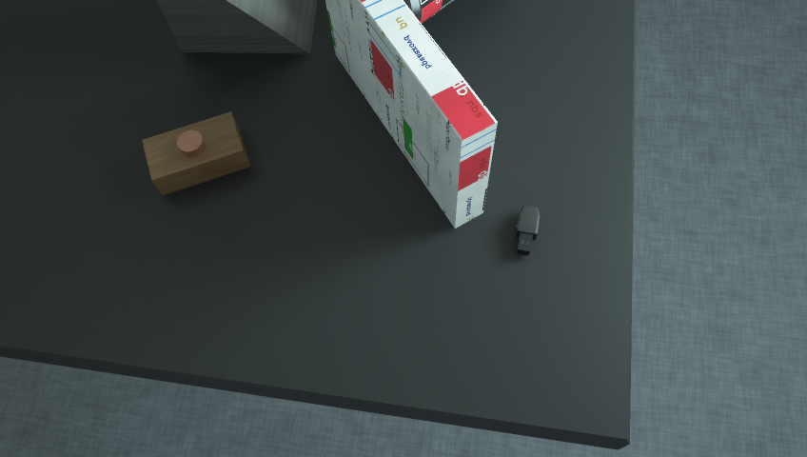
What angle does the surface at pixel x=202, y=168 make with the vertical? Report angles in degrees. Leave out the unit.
1

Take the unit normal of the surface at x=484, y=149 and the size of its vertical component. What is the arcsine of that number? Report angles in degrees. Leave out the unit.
0

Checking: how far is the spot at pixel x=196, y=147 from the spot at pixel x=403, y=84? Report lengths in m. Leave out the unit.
0.148

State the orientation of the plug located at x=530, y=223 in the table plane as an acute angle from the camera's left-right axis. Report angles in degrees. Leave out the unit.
78

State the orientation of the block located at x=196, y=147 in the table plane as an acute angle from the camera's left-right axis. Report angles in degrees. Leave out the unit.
20

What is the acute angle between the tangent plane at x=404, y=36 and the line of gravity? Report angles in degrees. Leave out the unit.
90

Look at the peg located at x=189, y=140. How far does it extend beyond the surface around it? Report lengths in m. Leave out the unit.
0.008

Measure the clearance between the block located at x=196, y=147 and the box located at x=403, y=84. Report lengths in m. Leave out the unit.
0.088

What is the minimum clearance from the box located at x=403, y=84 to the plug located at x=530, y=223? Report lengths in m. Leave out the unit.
0.022

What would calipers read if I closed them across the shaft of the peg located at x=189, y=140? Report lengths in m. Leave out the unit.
0.017

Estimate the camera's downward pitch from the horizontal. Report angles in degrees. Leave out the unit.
65

